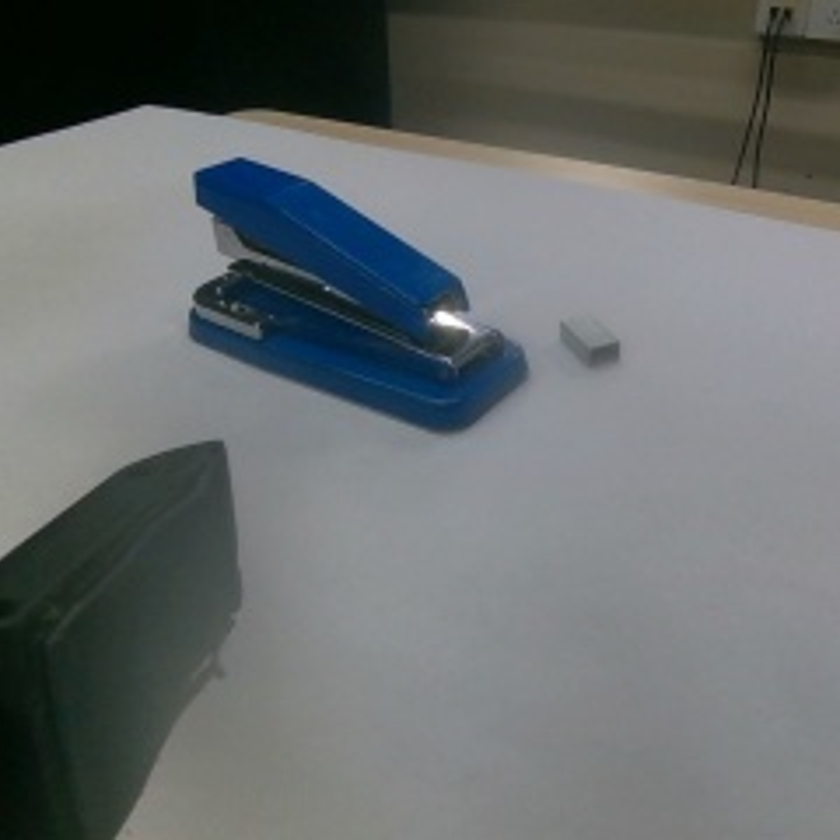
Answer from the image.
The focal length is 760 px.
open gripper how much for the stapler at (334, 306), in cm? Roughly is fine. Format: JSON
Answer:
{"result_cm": 6}
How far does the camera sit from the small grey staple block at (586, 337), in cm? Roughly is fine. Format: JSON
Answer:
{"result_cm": 28}
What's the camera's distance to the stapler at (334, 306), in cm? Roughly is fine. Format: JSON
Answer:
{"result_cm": 27}
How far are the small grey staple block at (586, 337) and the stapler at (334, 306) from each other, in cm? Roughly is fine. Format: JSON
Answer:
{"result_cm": 9}
